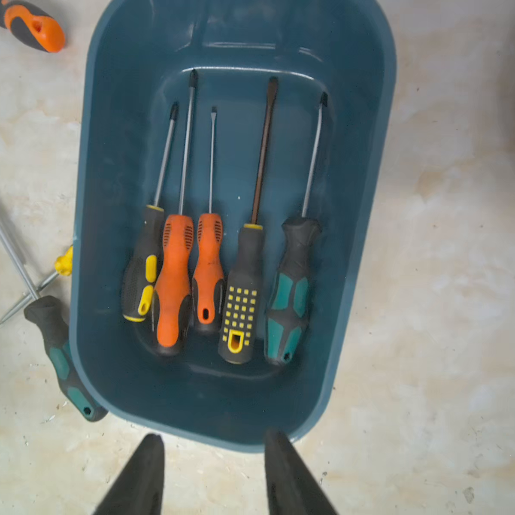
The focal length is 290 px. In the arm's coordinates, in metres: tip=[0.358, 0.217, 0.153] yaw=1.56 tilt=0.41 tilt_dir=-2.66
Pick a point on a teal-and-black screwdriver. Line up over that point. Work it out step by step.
Teal-and-black screwdriver: pixel (288, 315)
Going straight down, the gripper lands at: (248, 333)
Error right in the picture ≈ 0.026 m
Error up in the picture ≈ 0.014 m
Picture right, in the arm's axes = (cos(yaw), sin(yaw)) = (cos(1.56), sin(1.56)) = (0.011, 1.000)
Picture up, in the arm's axes = (-sin(yaw), cos(yaw)) = (-1.000, 0.011)
Move = error right × picture right + error up × picture up = 0.026 × (0.011, 1.000) + 0.014 × (-1.000, 0.011) = (-0.014, 0.026) m
Goal = tip + move = (0.358, 0.217) + (-0.014, 0.026) = (0.344, 0.243) m
Distance to move = √((-0.014)² + 0.026²) = 0.030 m
Lined up before the move (within 0.02 m)? 0.030 ≥ 0.02, so no
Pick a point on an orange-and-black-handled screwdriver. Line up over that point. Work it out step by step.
Orange-and-black-handled screwdriver: pixel (36, 29)
Going straight down, the gripper lands at: (248, 333)
Error right in the picture ≈ -0.161 m
Error up in the picture ≈ 0.203 m
Picture right, in the arm's axes = (cos(yaw), sin(yaw)) = (cos(1.56), sin(1.56)) = (0.011, 1.000)
Picture up, in the arm's axes = (-sin(yaw), cos(yaw)) = (-1.000, 0.011)
Move = error right × picture right + error up × picture up = -0.161 × (0.011, 1.000) + 0.203 × (-1.000, 0.011) = (-0.205, -0.159) m
Goal = tip + move = (0.358, 0.217) + (-0.205, -0.159) = (0.153, 0.058) m
Distance to move = √((-0.205)² + (-0.159)²) = 0.259 m
Lined up before the move (within 0.02 m)? 0.259 ≥ 0.02, so no
